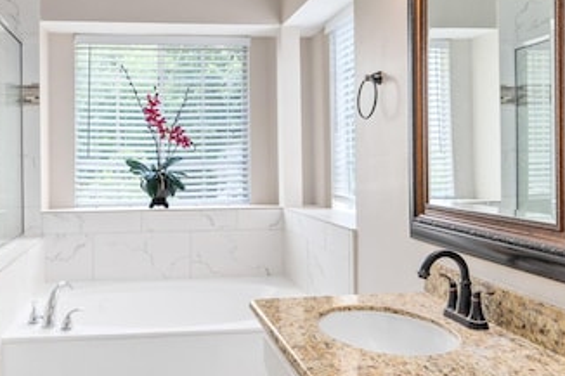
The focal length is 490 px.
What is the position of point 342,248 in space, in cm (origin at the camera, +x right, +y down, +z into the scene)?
(25, 27, 234)

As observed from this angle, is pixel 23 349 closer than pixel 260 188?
Yes

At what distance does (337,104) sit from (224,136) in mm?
792

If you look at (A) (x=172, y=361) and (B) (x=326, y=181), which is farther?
(B) (x=326, y=181)

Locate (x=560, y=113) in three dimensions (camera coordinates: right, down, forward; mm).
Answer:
(586, -166, 1184)

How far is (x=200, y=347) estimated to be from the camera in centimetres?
220

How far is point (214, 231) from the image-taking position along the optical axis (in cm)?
316

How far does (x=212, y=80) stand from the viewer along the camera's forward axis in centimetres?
339

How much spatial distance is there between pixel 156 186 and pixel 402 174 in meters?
1.77

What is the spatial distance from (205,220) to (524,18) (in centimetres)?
224

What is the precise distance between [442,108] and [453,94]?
0.06 m

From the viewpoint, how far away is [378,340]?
4.78ft

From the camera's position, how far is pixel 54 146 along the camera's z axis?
10.1 feet

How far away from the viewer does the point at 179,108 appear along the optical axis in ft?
10.9

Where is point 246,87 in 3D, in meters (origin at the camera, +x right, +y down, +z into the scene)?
(-0.27, -0.72, 3.45)

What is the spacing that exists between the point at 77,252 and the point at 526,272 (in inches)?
97.1

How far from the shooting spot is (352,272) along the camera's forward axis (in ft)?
7.41

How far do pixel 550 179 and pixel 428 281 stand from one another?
0.56m

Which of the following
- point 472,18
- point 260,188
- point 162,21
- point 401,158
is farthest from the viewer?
point 260,188

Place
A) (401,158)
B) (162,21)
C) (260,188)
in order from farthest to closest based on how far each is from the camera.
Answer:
(260,188) > (162,21) > (401,158)

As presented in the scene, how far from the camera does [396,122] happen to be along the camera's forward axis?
192 cm

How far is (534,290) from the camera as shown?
1303 millimetres

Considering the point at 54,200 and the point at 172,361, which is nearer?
the point at 172,361
